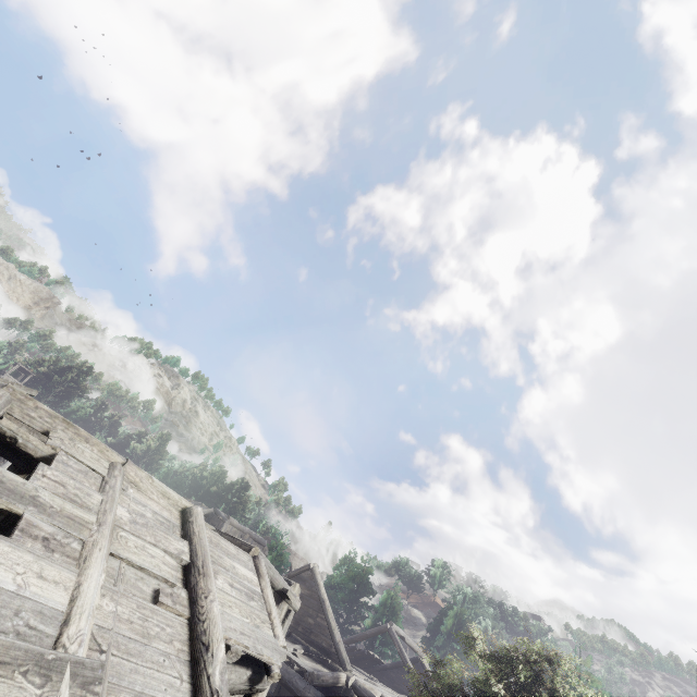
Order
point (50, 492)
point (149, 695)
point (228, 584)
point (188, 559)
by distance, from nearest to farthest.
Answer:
point (149, 695) < point (50, 492) < point (188, 559) < point (228, 584)

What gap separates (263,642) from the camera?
7.04 meters

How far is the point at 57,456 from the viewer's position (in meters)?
6.34

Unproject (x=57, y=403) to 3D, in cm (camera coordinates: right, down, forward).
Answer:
(-5444, 1028, 6512)

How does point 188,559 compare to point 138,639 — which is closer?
point 138,639

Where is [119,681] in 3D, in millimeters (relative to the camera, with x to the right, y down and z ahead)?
(-2767, 4016, 4207)

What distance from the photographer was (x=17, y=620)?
385 centimetres

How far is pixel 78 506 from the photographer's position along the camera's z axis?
5.83 m

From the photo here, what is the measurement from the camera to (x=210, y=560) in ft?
23.3

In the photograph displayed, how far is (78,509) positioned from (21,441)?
625cm

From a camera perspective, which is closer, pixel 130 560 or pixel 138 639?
pixel 138 639

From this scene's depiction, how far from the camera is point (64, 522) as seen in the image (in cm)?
536

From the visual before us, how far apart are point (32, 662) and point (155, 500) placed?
4.38 metres

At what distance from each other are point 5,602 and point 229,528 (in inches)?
1034

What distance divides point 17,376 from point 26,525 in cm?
8606

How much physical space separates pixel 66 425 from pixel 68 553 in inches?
116

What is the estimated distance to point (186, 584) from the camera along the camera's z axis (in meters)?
6.48

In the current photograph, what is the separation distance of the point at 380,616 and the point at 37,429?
1407 inches

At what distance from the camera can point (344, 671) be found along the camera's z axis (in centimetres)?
1481

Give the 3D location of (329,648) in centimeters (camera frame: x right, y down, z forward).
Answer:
(-87, 1364, 1584)

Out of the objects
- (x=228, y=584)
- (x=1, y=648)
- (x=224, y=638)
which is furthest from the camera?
(x=228, y=584)

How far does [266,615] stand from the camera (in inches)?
311

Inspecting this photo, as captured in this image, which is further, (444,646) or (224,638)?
(444,646)
